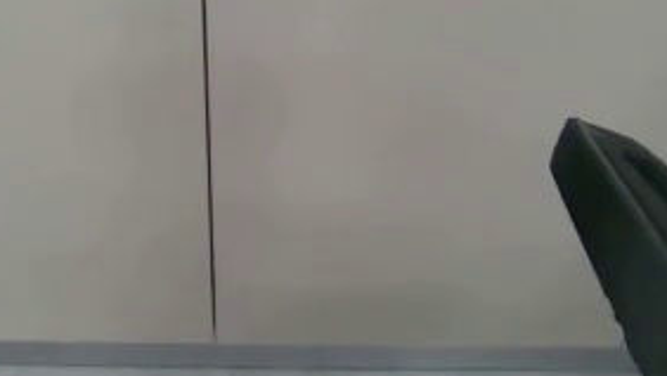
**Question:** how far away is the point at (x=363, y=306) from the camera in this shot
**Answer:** Approx. 75.4 centimeters.

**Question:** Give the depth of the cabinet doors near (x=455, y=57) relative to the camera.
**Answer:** Approx. 57.9 centimeters.

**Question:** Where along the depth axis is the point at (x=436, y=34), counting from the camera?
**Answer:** Approx. 56.3 centimeters.

